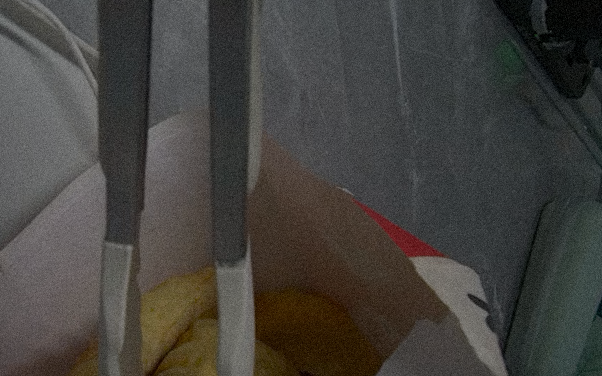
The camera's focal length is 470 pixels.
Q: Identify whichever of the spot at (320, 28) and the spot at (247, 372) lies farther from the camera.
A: spot at (320, 28)
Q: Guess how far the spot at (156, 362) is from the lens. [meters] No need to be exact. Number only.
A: 0.16
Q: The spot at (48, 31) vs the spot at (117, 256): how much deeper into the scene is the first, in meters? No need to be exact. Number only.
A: 0.11
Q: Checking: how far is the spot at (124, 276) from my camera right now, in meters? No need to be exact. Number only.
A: 0.10
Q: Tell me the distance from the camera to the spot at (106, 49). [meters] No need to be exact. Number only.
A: 0.08
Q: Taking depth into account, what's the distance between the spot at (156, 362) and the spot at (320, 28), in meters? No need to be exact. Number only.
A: 0.23
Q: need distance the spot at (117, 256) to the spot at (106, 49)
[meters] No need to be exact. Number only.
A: 0.04
